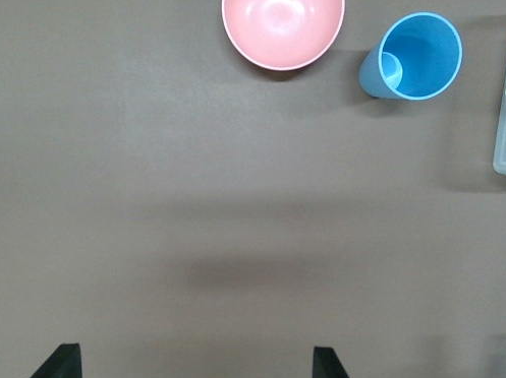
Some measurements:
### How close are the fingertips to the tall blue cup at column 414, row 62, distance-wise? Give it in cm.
44 centimeters

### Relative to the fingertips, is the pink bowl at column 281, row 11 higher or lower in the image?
higher

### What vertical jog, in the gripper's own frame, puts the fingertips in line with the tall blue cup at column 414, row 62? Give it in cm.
up 20 centimeters

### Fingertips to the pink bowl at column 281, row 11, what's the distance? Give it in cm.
43 centimeters

